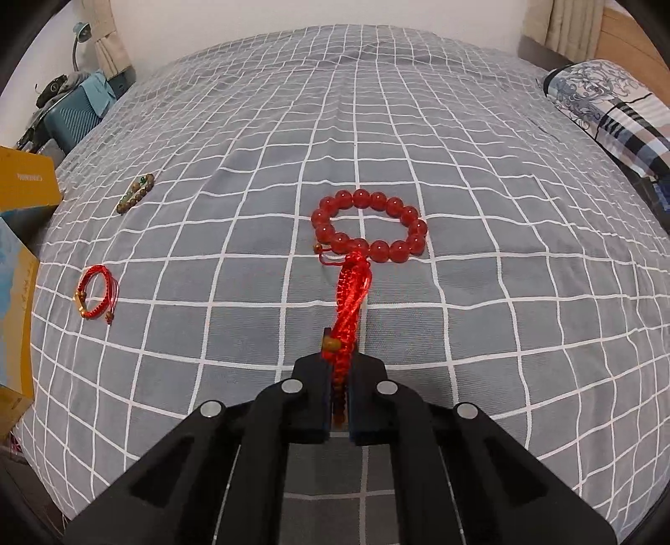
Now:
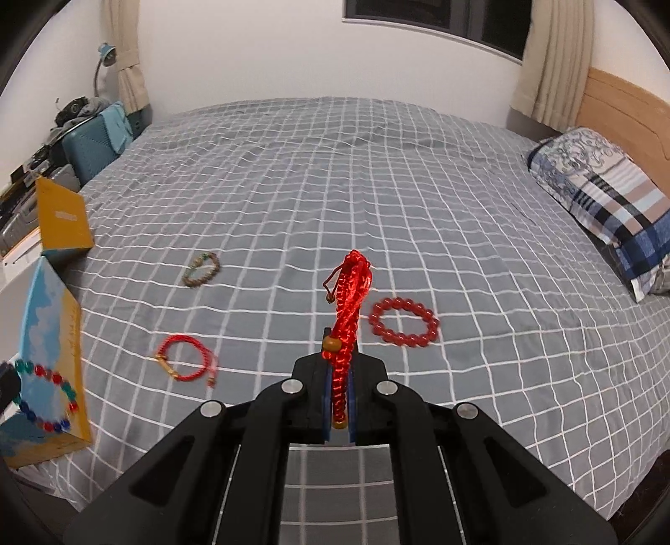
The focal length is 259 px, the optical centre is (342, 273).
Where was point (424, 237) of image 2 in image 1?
[414, 131]
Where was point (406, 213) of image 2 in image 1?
[392, 111]
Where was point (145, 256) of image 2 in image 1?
[94, 195]
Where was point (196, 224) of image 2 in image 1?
[148, 154]
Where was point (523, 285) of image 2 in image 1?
[553, 193]
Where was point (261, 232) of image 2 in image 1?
[207, 144]
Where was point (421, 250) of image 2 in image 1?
[406, 142]
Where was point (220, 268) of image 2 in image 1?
[152, 187]
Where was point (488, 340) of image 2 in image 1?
[507, 259]
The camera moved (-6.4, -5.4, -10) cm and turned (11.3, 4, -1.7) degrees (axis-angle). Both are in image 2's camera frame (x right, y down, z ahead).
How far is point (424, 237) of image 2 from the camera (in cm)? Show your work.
Match in image 1: (414, 131)
Lens distortion: too large to triangulate
Depth by eye: about 40.5 cm
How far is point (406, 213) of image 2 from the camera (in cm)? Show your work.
Match in image 1: (392, 111)
Lens distortion: too large to triangulate
Depth by eye: about 46.3 cm
